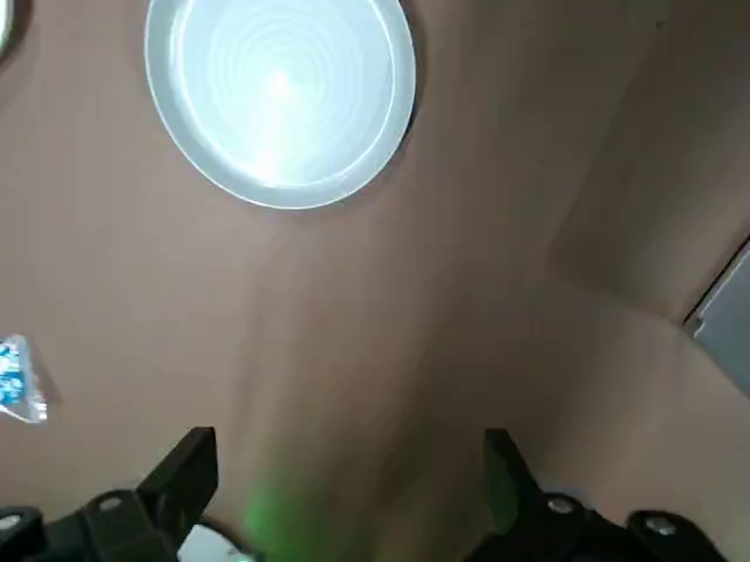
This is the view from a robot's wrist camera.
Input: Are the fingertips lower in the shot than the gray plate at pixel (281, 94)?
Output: yes
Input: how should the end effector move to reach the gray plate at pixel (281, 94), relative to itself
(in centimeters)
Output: 6.4 cm left; 16.7 cm up; 19.2 cm forward
